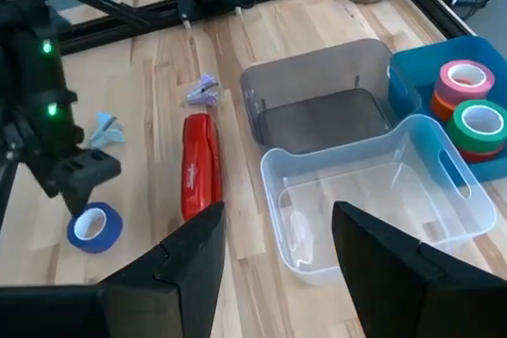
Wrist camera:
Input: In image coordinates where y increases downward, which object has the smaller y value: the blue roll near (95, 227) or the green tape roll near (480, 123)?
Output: the green tape roll
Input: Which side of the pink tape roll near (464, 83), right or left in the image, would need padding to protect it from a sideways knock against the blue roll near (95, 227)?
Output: left
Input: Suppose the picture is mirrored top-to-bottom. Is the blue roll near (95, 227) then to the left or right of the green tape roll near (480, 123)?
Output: left
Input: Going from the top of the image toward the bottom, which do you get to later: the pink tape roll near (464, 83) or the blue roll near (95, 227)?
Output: the blue roll
